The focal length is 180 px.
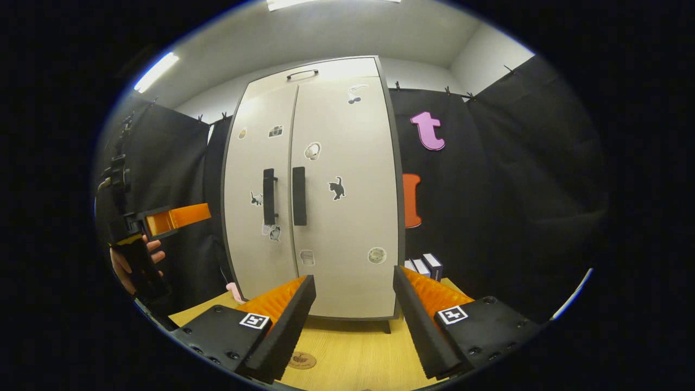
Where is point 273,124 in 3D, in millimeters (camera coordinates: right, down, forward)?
(-227, -257, 443)

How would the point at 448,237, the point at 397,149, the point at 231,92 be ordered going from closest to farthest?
the point at 397,149, the point at 448,237, the point at 231,92

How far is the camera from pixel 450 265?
2.674 ft

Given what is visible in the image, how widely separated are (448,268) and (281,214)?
3.108 ft

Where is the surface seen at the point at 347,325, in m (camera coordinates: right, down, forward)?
(-0.003, 0.541, 0.495)

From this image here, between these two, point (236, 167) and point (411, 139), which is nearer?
point (236, 167)

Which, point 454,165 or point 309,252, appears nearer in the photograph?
point 309,252

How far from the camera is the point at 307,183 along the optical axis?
1.369 ft

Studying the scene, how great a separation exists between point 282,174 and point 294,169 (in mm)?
54

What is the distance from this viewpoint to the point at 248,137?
17.87 inches

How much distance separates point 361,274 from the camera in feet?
1.284

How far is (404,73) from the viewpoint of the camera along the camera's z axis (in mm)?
1066

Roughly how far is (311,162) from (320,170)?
0.036 metres

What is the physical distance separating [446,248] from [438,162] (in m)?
0.549

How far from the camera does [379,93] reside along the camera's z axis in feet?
1.334

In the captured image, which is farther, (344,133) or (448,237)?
(448,237)

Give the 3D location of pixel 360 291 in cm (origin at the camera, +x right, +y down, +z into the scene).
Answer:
(3.0, 27.0, 39.0)

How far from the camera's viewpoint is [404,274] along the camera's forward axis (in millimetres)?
128

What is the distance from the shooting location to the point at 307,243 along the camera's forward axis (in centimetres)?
41.1

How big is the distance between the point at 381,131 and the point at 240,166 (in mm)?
425

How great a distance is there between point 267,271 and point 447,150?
1.062 metres

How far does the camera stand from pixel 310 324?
19.49 inches

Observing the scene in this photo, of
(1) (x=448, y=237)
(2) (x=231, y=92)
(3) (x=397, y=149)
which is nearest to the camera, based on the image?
(3) (x=397, y=149)
